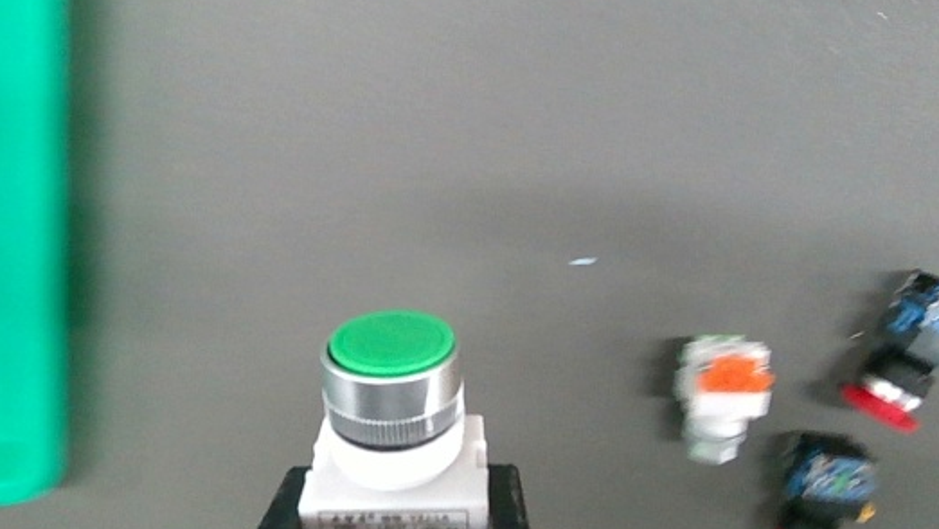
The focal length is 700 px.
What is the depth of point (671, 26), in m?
0.324
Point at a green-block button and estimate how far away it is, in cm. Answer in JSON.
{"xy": [389, 344], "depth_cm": 13.3}
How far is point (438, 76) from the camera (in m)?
0.335
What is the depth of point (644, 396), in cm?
38.8
